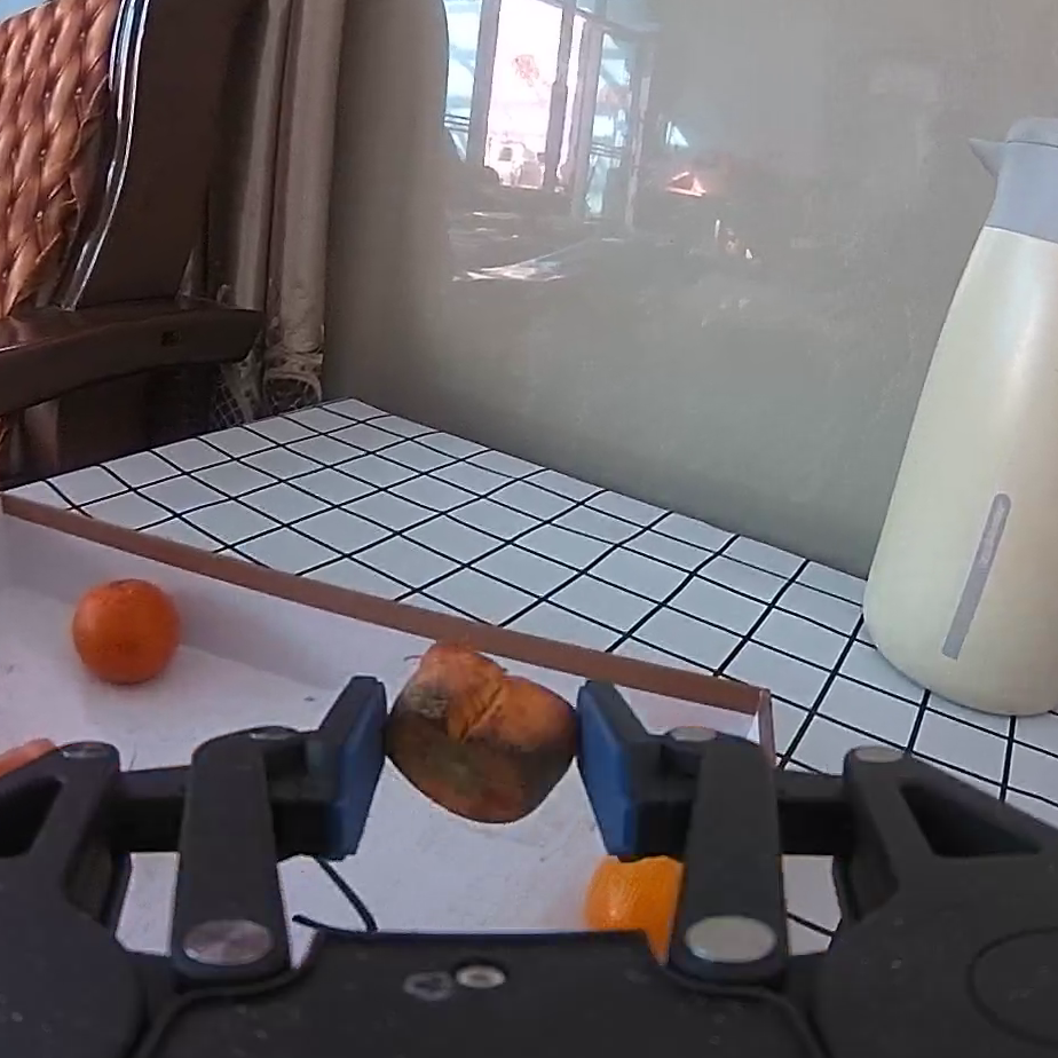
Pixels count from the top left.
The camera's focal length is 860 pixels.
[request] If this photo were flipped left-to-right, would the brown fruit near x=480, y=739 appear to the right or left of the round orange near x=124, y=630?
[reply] left
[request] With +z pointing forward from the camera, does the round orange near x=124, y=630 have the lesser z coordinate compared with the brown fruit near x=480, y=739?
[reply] no
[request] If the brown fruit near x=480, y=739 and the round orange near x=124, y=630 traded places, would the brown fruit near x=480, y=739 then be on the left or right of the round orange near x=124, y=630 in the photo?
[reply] left
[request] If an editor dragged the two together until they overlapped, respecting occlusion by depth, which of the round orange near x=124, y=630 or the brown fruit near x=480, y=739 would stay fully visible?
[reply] the brown fruit
